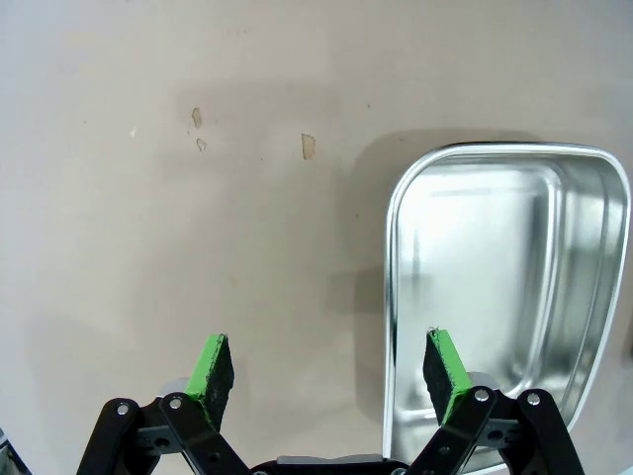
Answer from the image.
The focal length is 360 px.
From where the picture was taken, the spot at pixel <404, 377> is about 8.0 inches away.
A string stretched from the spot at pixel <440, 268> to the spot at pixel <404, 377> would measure 2.8 inches.
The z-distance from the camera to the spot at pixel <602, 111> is 6.1 inches.
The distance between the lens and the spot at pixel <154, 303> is 7.6 inches.
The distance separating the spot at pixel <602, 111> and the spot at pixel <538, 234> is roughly 3.5 inches.
